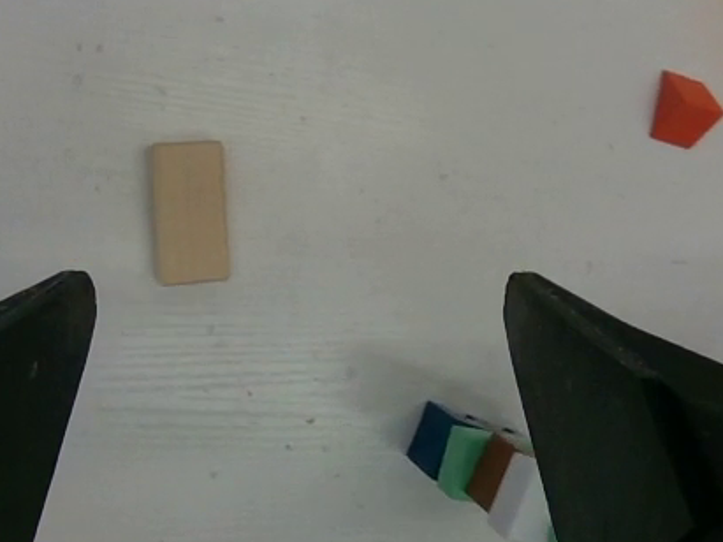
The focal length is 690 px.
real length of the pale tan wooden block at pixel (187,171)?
Probably 5.9 centimetres.
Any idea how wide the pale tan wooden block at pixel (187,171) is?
Roughly 3.0 centimetres.
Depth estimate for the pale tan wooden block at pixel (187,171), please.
Estimated at 28.5 centimetres.
